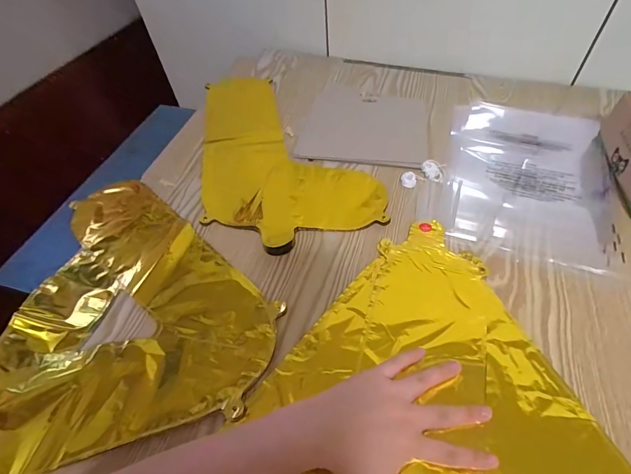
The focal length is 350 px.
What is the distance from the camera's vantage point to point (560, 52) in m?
0.618

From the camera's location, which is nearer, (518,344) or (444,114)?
(518,344)

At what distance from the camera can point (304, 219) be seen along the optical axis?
1.513 ft

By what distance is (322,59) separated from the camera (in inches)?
28.77

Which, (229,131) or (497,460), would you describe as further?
(229,131)

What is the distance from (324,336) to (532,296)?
231 millimetres

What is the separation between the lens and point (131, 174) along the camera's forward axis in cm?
64.7

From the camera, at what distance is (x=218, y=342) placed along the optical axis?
1.208 ft

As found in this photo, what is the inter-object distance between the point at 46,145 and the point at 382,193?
826 mm

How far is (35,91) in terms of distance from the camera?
2.717 ft

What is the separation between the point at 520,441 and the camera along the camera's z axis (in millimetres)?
295

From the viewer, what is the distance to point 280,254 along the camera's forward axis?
43.3 centimetres

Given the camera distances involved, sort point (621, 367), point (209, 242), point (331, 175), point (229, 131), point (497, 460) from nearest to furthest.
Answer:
point (497, 460) < point (621, 367) < point (209, 242) < point (331, 175) < point (229, 131)

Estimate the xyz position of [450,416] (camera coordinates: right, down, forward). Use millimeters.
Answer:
(117, 155, 302)

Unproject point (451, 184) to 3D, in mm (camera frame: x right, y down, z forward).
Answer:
(188, -72, 482)

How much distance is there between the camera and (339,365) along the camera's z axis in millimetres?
348

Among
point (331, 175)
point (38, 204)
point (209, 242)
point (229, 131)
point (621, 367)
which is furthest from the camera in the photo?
point (38, 204)

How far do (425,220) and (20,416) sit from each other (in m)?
0.465

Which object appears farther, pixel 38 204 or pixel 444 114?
pixel 38 204

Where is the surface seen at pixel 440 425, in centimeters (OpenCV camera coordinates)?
(10.7, 16.0, 29.6)

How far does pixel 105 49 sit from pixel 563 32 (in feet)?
3.576

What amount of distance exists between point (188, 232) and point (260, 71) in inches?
16.07

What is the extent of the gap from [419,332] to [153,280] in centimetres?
30.6
